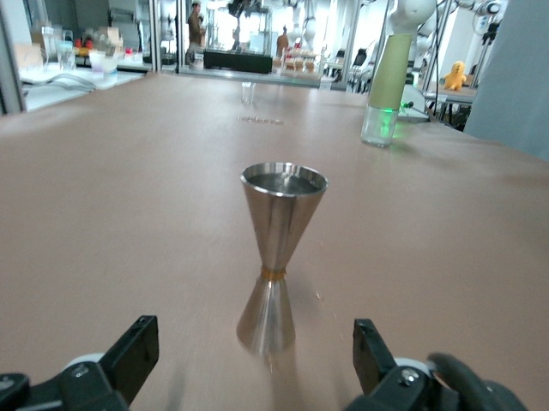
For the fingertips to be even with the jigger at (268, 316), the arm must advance 2.4in.
